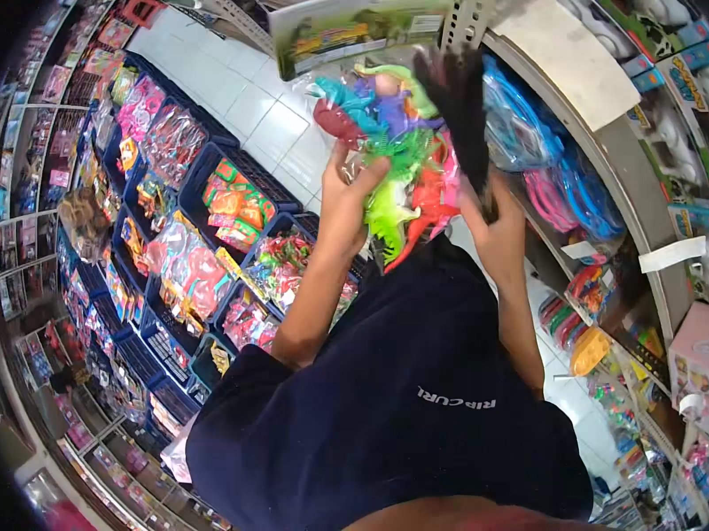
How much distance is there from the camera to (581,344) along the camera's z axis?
2.367 feet

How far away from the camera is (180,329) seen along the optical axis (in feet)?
5.437

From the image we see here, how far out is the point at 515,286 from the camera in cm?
27.5

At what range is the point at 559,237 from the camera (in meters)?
0.596

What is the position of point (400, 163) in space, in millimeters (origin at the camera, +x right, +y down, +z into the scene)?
(46, -107, 270)

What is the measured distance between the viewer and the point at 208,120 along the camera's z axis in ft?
4.186

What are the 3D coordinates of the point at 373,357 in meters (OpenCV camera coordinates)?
(0.021, 0.104, 0.299)

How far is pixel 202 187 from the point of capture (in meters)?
1.346

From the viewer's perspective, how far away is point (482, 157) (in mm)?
232

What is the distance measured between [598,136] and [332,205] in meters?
0.326

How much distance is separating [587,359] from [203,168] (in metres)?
1.998

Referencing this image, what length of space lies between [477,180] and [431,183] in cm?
5.6

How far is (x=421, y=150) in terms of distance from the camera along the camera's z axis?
0.880 feet

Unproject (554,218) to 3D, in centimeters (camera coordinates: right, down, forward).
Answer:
(50.9, -12.3, 55.4)

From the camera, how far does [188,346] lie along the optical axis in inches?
66.31
